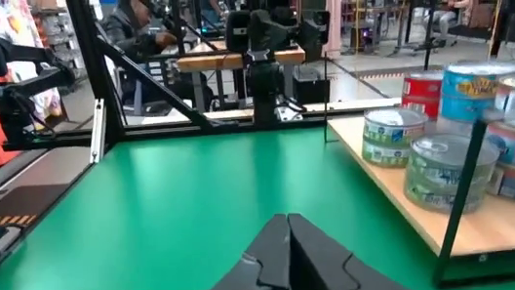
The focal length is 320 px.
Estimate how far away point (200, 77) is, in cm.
214.3
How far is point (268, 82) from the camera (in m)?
0.685
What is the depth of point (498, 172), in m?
0.356
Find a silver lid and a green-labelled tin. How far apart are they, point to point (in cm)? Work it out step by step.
Silver lid: at (389, 116), depth ~ 44.9 cm
Green-labelled tin: at (383, 156), depth ~ 44.6 cm
Gap in the image plane ~ 5.8 cm
Depth gap = 44.9 - 44.6 = 0.3 cm
Distance = sqrt(gap in the image plane**2 + depth gap**2) = sqrt(5.8**2 + 0.3**2) = 5.8 cm
